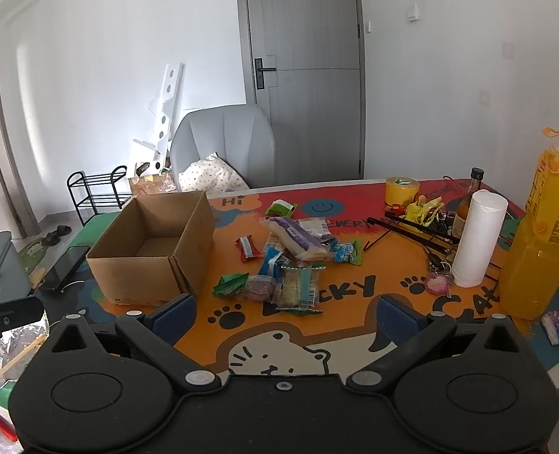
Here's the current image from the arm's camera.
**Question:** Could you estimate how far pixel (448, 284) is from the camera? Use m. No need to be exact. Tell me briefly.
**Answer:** The estimated depth of pixel (448, 284) from the camera is 0.39 meters.

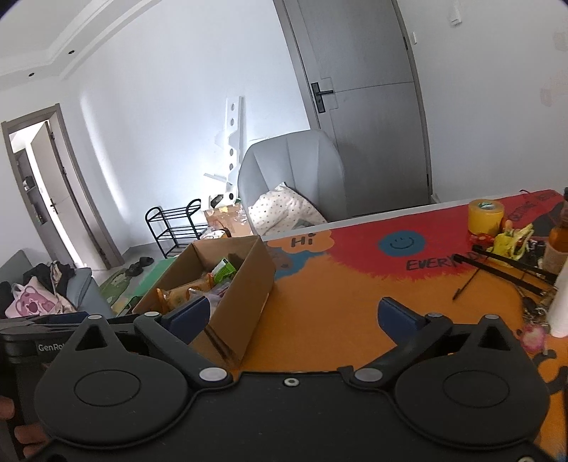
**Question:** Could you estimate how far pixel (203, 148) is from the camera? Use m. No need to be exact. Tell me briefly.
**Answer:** The estimated depth of pixel (203, 148) from the camera is 2.09 meters.

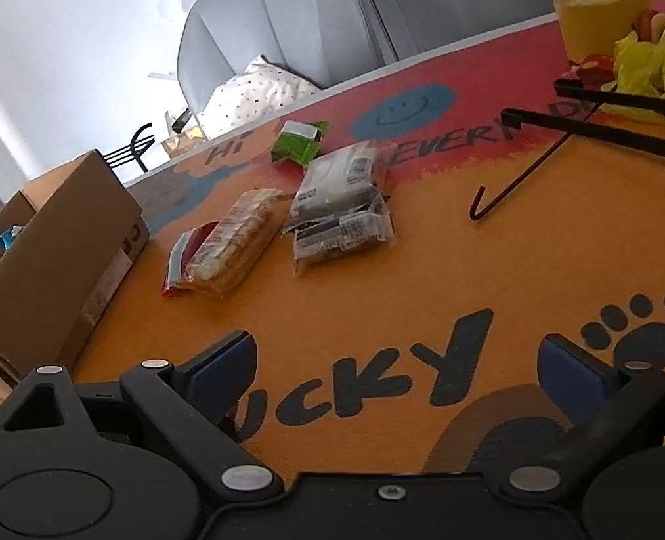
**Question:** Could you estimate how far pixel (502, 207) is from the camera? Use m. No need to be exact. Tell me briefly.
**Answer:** The estimated depth of pixel (502, 207) from the camera is 0.26 meters.

